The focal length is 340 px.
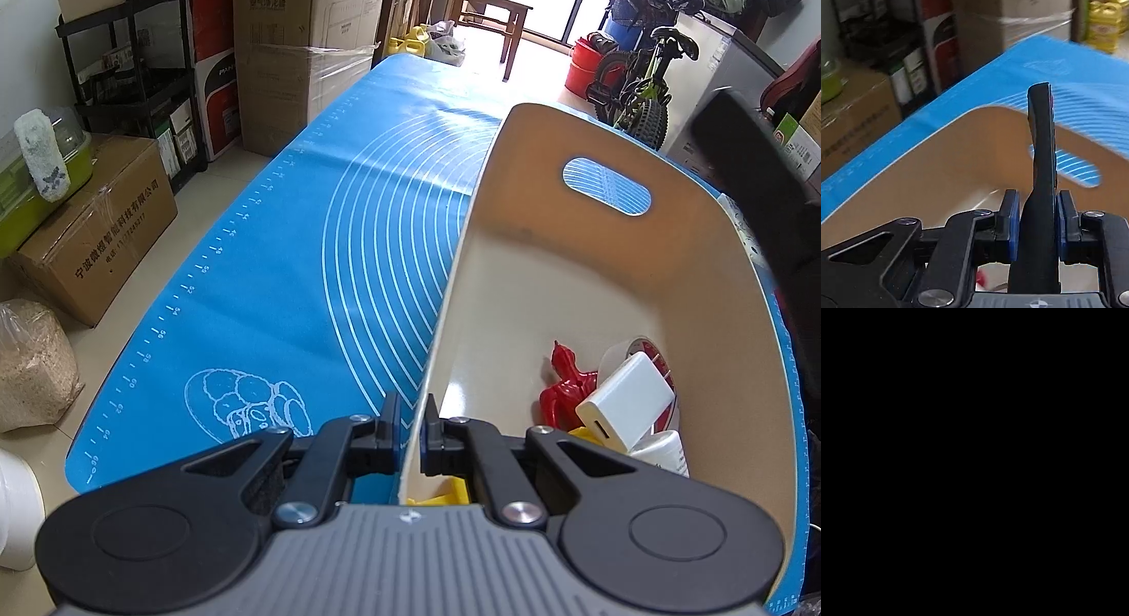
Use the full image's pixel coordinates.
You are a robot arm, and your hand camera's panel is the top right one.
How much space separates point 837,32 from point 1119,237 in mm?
1459

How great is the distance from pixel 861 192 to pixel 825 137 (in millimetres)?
819

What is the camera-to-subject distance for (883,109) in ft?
3.837

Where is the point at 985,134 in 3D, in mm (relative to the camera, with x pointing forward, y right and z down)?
(383, 12, -22)

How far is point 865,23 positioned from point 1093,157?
1137 mm

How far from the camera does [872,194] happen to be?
1.028 ft

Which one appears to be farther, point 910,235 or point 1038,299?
point 910,235

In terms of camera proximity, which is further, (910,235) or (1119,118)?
(1119,118)

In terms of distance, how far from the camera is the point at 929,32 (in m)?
1.226

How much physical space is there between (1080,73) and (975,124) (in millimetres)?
324

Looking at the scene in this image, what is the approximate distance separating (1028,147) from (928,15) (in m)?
0.976

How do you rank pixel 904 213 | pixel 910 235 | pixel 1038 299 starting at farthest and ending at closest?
pixel 904 213, pixel 910 235, pixel 1038 299

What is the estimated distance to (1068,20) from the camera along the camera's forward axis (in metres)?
1.276

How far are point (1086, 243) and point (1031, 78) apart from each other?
0.548m

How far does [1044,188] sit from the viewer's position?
126 millimetres

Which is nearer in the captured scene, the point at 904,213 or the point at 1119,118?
the point at 904,213

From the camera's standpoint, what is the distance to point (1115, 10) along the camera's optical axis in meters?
1.406

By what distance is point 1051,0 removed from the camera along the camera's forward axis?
1.140 m

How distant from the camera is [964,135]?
37.1cm

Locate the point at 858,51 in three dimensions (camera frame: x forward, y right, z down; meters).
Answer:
(1.222, -0.463, -0.377)

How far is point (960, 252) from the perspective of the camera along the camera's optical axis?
7.9 centimetres

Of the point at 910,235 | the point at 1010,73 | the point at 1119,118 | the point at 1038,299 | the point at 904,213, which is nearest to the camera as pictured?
the point at 1038,299

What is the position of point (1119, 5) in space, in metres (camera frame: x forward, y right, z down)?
(1.408, 0.671, -0.710)
